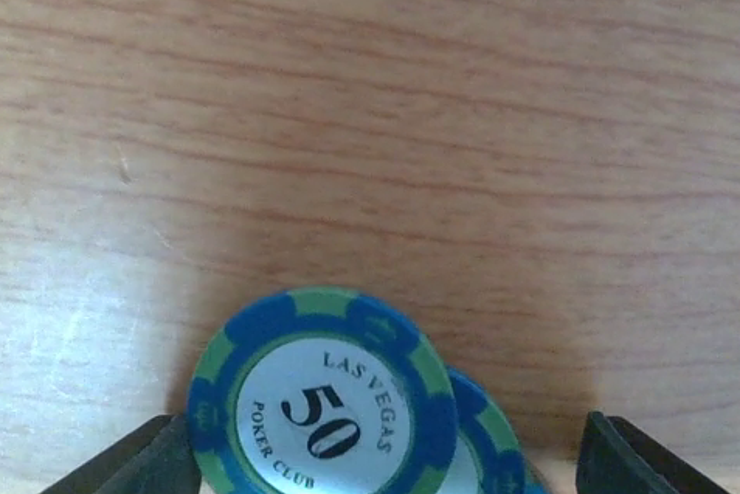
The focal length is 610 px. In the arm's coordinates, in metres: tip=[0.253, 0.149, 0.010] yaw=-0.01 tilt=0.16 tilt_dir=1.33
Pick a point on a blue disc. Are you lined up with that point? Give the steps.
Blue disc: at (325, 413)
Where the gripper would land: (389, 449)
Offset right in the picture ≈ -0.010 m
Offset up in the picture ≈ 0.010 m
Picture right, in the arm's axes = (cos(yaw), sin(yaw)) = (cos(-0.01), sin(-0.01)) = (1.000, -0.010)
Picture up, in the arm's axes = (-sin(yaw), cos(yaw)) = (0.010, 1.000)
Move = offset right × picture right + offset up × picture up = -0.010 × (1.000, -0.010) + 0.010 × (0.010, 1.000) = (-0.010, 0.010) m
Goal = tip + move = (0.253, 0.149) + (-0.010, 0.010) = (0.243, 0.159) m
Distance to move = √((-0.010)² + 0.010²) = 0.014 m
Lined up (within 0.02 m)? 0.014 < 0.02, so yes
